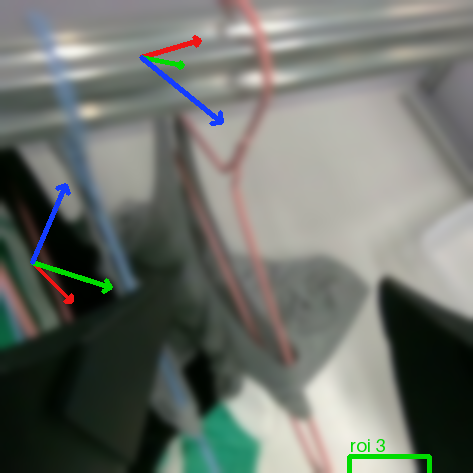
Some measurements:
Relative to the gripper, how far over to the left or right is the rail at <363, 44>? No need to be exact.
right by 4 cm
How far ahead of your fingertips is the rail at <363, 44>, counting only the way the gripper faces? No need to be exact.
10 cm
